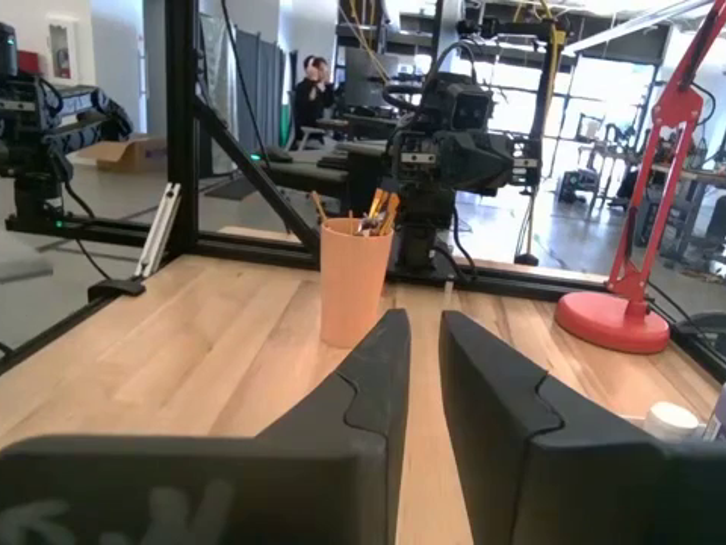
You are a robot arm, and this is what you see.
**Question:** How far is it from the spot at pixel <608, 129> over to the spot at pixel <182, 303>?
1. 55cm 2. 247cm 3. 117cm 4. 524cm
**Answer:** 4.

**Question:** How far is it from the spot at pixel <551, 277> over to the spot at pixel <325, 152>?
1. 89cm 2. 149cm 3. 31cm 4. 53cm
**Answer:** 1.

**Question:** How far is it from the spot at pixel <356, 146> over to the spot at pixel <283, 374>?
1. 60cm 2. 88cm
**Answer:** 2.

**Question:** Can you tell if the spot at pixel <283, 374> is more than 22cm away from the camera?
1. No 2. Yes
**Answer:** 2.

